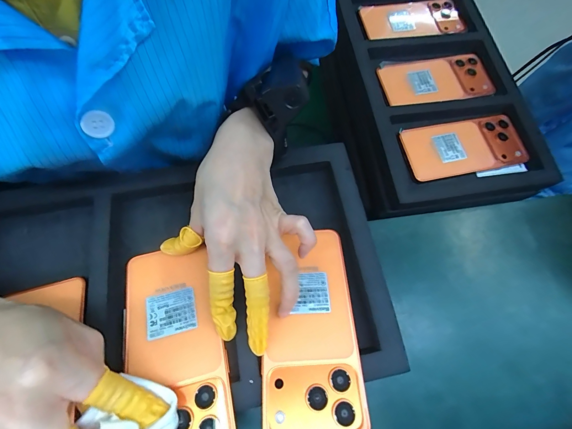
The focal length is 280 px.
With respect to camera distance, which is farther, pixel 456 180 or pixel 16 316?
pixel 456 180

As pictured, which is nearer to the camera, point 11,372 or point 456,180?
point 11,372

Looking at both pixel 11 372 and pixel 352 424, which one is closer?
pixel 11 372

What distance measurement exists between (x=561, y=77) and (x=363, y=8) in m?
0.395

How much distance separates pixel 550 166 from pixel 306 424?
0.411m

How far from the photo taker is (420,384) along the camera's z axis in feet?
0.824

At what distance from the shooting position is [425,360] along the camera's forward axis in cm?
25.8

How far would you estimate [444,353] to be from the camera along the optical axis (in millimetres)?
264

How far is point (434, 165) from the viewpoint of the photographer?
1.217ft

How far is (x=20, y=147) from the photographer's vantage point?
0.191 metres

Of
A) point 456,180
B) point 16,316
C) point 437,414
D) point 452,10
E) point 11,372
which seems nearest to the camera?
point 11,372

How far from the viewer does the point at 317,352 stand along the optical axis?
225 mm

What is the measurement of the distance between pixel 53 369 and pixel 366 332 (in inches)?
8.81

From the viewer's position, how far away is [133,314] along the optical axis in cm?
23.9

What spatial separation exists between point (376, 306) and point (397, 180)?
16.7cm

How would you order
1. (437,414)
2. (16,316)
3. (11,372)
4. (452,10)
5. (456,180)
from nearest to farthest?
1. (11,372)
2. (16,316)
3. (437,414)
4. (456,180)
5. (452,10)

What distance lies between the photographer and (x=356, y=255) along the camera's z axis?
262 millimetres

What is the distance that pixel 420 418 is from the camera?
0.800 feet

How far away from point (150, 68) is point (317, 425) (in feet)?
0.877

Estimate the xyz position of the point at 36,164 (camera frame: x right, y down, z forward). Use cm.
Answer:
(-17.5, -3.5, 20.0)

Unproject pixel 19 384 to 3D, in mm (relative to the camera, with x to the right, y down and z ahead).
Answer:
(-141, 90, 151)

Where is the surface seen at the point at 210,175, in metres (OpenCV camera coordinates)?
(-0.059, -0.030, 0.221)

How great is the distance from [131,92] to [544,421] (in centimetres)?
42.3
